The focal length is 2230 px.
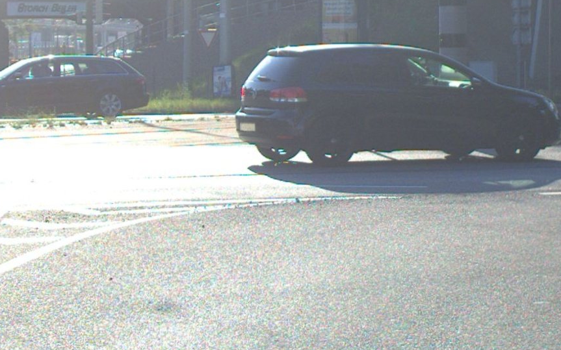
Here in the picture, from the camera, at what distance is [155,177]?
2482cm

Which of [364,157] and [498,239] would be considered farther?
[364,157]

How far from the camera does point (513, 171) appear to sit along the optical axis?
86.1 feet

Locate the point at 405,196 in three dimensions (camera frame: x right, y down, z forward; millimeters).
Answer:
(1237, 212, 22035)

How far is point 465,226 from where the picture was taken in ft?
61.6

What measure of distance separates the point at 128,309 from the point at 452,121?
577 inches

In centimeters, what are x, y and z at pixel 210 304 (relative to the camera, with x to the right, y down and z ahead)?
(-41, 76, 1309)

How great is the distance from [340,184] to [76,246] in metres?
7.31

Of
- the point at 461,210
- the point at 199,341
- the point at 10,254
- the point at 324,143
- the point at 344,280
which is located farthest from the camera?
the point at 324,143

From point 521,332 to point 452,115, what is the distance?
15239 millimetres

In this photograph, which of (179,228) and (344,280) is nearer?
(344,280)

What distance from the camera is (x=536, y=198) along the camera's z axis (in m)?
22.0

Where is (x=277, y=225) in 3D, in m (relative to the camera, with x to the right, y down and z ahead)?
(-0.02, 0.42, 18.72)

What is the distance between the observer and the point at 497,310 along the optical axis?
1310cm

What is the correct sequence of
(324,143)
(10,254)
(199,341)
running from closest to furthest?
(199,341)
(10,254)
(324,143)

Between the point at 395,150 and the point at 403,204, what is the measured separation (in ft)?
20.5

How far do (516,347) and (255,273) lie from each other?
3.62m

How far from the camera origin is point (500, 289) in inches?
561

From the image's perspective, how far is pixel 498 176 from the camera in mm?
25103

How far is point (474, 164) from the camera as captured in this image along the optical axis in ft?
90.2

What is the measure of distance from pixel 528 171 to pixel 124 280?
1245 centimetres

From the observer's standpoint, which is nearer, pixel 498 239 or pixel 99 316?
pixel 99 316

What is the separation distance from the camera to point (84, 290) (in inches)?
545
